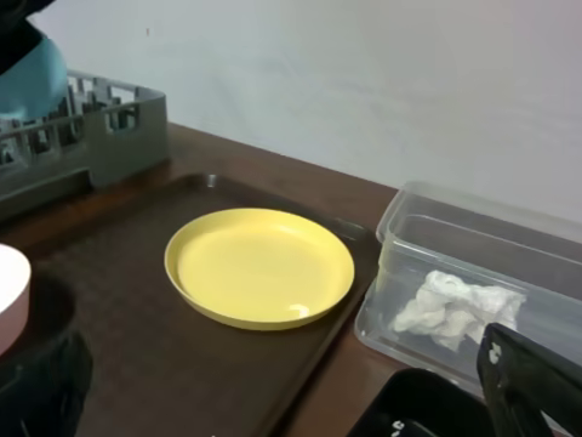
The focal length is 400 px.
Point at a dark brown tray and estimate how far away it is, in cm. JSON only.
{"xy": [200, 378], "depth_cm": 28.5}
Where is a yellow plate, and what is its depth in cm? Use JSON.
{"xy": [260, 267], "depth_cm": 39.9}
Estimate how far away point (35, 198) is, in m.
0.456
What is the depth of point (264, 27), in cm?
62.1
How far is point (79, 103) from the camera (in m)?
0.677
